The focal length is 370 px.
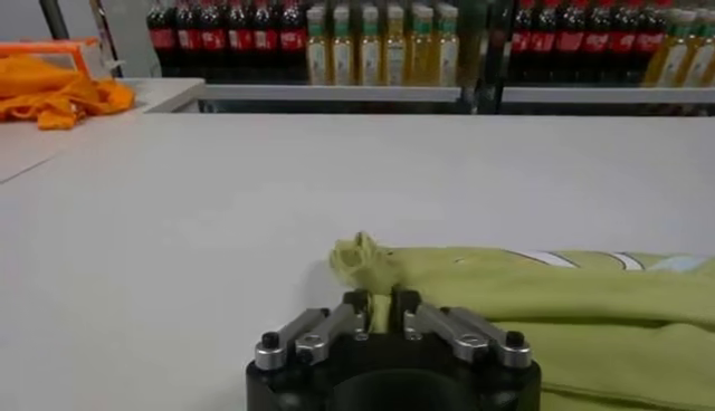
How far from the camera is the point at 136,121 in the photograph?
0.538 m

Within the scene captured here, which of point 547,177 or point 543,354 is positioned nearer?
point 543,354

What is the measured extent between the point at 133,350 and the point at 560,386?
0.240m

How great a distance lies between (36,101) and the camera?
535 mm

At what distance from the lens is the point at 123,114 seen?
1.888 feet

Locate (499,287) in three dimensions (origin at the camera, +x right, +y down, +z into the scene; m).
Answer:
(0.095, 0.055, 0.247)

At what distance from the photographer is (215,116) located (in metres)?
0.551

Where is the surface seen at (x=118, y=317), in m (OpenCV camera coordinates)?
(-0.153, 0.071, 0.231)

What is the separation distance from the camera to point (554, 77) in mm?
1047

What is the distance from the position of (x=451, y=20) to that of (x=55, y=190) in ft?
3.146

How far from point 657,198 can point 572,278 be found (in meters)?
0.220

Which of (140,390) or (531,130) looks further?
(531,130)

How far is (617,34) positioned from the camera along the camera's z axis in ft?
3.225

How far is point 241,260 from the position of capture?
0.280 meters

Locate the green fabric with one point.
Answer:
(378, 293)

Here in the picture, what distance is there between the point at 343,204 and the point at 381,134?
182 millimetres

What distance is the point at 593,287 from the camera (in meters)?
0.223

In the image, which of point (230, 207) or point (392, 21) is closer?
point (230, 207)
